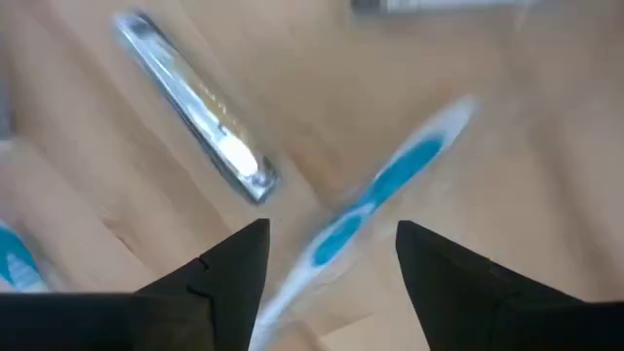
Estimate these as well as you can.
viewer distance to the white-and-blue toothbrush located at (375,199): 13.0 cm
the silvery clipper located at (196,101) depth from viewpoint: 11.7 cm
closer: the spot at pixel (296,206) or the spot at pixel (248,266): the spot at pixel (248,266)
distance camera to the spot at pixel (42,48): 11.8 cm
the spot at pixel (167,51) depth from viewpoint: 11.2 cm
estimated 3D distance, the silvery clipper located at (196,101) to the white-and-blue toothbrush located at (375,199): 7.9 cm
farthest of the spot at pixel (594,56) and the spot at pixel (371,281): the spot at pixel (371,281)
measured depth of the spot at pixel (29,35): 11.7 cm
